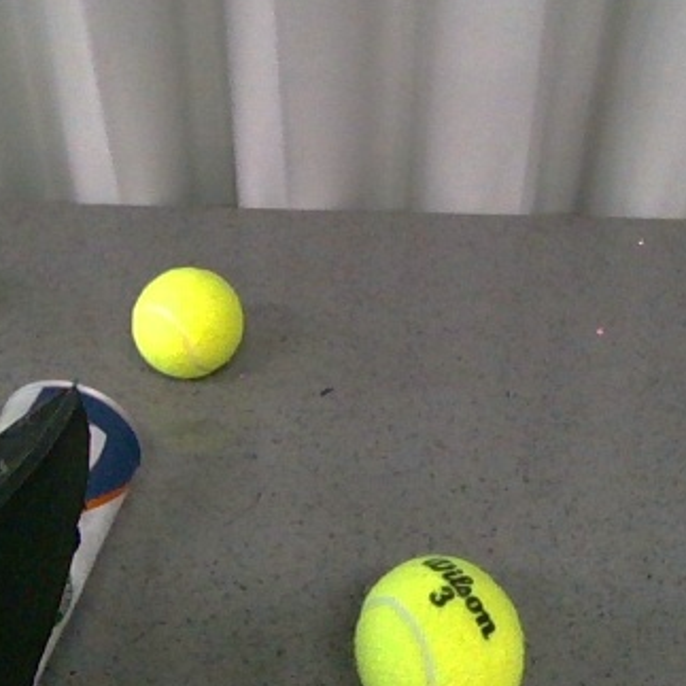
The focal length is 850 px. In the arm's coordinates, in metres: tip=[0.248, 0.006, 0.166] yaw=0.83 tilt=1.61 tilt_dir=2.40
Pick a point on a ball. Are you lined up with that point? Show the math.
Ball: at (436, 640)
Where the gripper would land if lowered vertically: below the picture
Offset right in the picture ≈ 0.017 m
Offset up in the picture ≈ 0.132 m
Picture right, in the arm's axes = (cos(yaw), sin(yaw)) = (cos(0.83), sin(0.83)) = (0.675, 0.738)
Picture up, in the arm's axes = (-sin(yaw), cos(yaw)) = (-0.738, 0.675)
Move = offset right × picture right + offset up × picture up = 0.017 × (0.675, 0.738) + 0.132 × (-0.738, 0.675) = (-0.086, 0.102) m
New position = tip + move = (0.248, 0.006) + (-0.086, 0.102) = (0.162, 0.108) m
Distance to move = √((-0.086)² + 0.102²) = 0.133 m
Lined up (within 0.02 m)? 0.133 ≥ 0.02, so no
